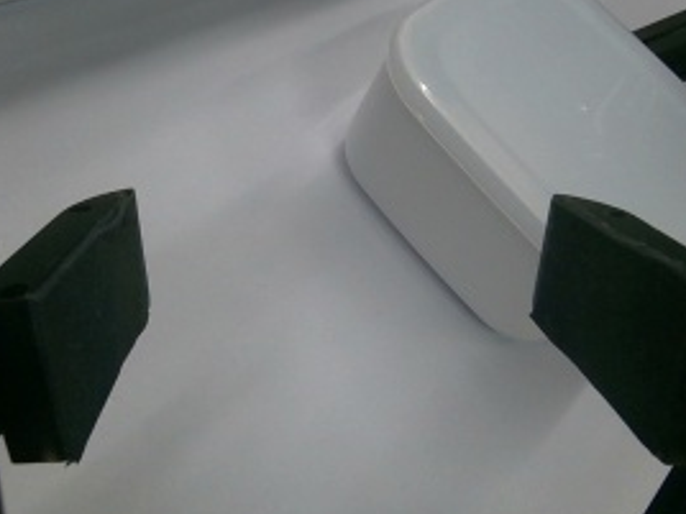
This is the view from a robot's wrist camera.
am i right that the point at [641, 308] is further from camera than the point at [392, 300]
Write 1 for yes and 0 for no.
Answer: 0
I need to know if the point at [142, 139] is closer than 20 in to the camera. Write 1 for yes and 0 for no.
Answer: 1
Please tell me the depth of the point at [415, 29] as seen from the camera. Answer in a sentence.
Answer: The point at [415, 29] lies at roughly 7 in from the camera.
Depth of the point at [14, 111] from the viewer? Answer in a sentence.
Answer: From the viewpoint of this photo, the point at [14, 111] is 7 in away.
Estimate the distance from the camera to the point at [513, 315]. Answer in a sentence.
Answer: The z-distance from the camera to the point at [513, 315] is 8 in.
